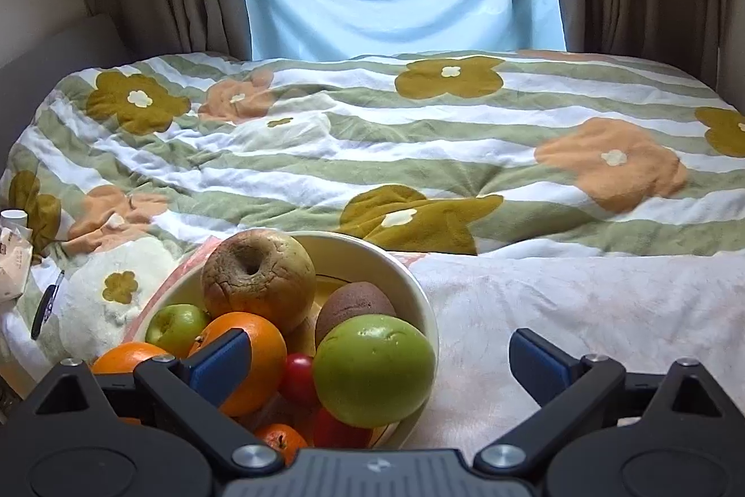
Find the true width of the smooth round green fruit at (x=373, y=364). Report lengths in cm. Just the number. 5.4
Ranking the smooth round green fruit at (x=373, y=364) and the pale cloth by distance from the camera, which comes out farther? pale cloth
